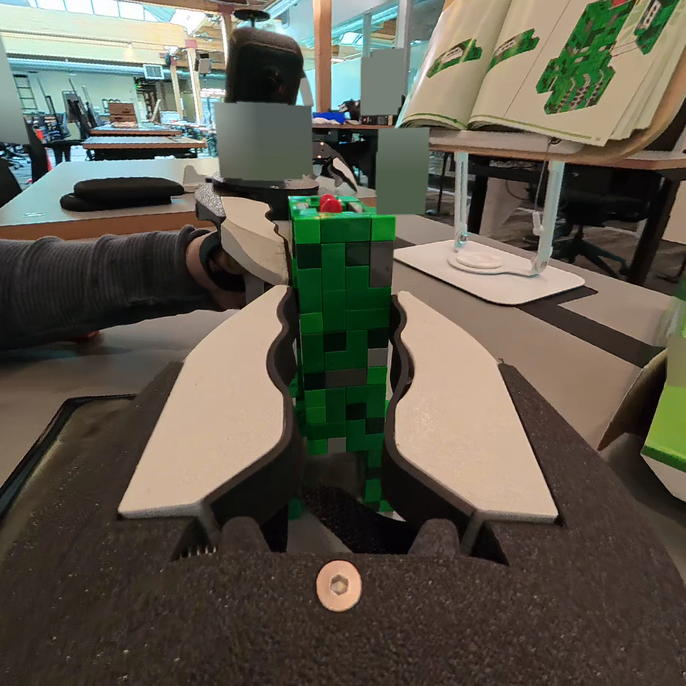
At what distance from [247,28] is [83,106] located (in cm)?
483.6

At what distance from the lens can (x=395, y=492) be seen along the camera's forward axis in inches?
2.98

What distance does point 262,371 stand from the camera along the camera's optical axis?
3.57 inches

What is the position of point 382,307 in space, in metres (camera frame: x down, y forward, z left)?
(-0.013, 0.132, -0.013)

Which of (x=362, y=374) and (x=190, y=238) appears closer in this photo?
(x=362, y=374)

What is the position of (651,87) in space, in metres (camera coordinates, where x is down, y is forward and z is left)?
(-0.211, 0.303, -0.253)

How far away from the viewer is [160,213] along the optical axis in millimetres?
659

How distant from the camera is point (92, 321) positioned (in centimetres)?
30.3

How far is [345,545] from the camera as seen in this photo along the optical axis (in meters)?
0.184

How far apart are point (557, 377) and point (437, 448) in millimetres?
277

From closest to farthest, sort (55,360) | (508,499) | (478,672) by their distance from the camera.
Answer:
1. (478,672)
2. (508,499)
3. (55,360)

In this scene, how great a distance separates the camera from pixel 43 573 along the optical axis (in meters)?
0.056

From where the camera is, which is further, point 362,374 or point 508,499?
point 362,374

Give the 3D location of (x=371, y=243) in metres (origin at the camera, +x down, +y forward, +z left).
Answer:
(-0.032, 0.121, -0.009)

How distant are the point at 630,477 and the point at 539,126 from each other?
318 mm

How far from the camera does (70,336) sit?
312 millimetres

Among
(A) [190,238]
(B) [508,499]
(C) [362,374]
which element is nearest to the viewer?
(B) [508,499]

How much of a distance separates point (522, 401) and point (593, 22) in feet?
1.446

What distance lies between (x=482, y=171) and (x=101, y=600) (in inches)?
92.14

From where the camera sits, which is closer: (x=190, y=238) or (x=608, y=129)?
(x=190, y=238)

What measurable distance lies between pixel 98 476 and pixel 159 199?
801 millimetres

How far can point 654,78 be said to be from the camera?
30.1 cm

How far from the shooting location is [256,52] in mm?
213
